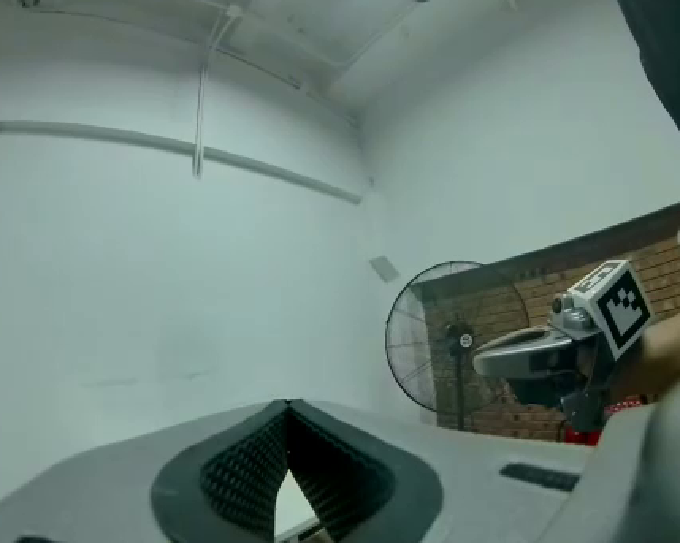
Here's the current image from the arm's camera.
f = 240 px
* **point <458, 222> depth from viewpoint:** 62in
* **point <160, 423> depth from viewpoint:** 25in
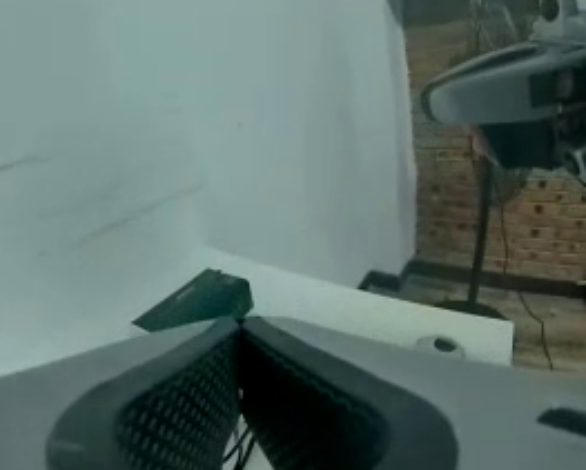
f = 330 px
* **point <350, 255> depth from viewpoint:** 61in
* **point <241, 139> depth from viewpoint:** 32in
